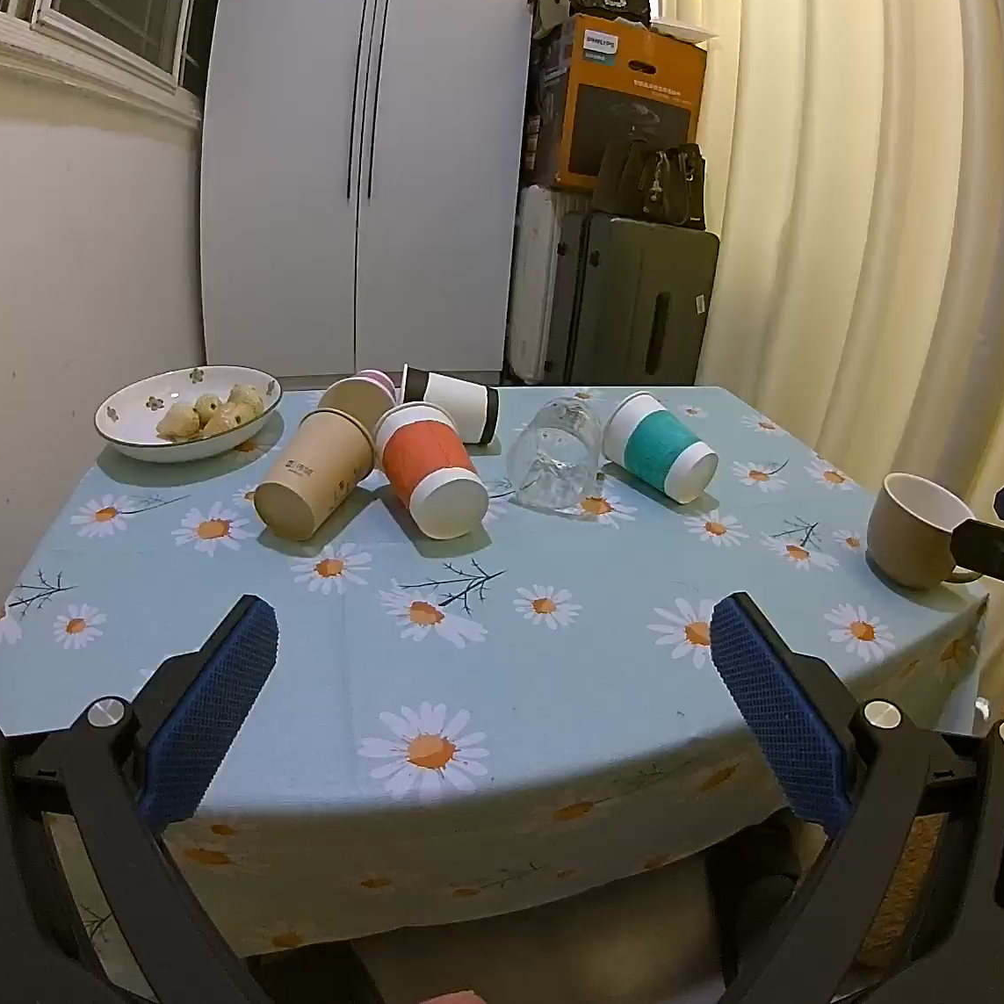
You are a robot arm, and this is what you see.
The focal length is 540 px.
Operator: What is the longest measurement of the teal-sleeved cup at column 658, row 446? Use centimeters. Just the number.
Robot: 10.8
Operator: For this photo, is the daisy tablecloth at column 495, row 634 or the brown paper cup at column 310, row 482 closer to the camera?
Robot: daisy tablecloth
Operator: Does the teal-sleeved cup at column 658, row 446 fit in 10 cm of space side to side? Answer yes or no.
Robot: yes
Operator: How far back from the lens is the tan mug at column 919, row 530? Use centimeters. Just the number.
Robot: 32.5
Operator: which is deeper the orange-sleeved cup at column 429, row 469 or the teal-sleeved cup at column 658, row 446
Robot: teal-sleeved cup
